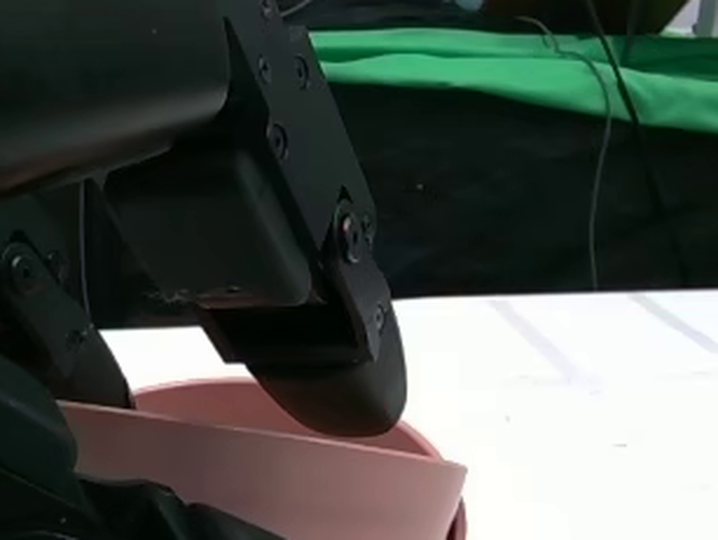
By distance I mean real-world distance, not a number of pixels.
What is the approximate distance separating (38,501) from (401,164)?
0.742 m

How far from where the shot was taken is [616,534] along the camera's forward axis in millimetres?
328

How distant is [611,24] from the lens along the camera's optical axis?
1091mm

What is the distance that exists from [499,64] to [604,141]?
115mm

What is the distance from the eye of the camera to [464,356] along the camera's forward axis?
0.469 metres

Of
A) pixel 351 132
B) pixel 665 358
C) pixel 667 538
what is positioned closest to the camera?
pixel 667 538

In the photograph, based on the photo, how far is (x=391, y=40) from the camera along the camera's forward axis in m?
0.888

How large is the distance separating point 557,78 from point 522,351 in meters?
0.423

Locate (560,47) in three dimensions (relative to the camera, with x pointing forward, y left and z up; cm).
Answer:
(95.5, -19.2, 21.5)

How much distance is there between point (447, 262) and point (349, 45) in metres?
0.209

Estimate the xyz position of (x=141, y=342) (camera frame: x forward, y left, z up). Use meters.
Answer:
(0.455, 0.109, -0.036)

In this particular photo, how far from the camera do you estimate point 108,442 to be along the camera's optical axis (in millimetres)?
125

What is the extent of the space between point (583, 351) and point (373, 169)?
36.3 centimetres

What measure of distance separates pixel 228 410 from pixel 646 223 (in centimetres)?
71.2

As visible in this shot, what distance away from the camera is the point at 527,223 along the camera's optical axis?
85.3cm

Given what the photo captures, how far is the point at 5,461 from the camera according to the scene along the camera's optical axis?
0.276 ft

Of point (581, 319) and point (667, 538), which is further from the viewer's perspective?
point (581, 319)

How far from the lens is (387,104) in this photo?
31.51 inches

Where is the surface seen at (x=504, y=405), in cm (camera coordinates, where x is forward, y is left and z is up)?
(41.9, -6.3, -6.1)

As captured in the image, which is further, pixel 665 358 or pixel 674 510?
pixel 665 358

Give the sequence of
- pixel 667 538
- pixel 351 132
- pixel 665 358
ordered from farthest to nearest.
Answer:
pixel 351 132 → pixel 665 358 → pixel 667 538

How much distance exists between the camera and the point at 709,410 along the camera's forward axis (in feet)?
1.418
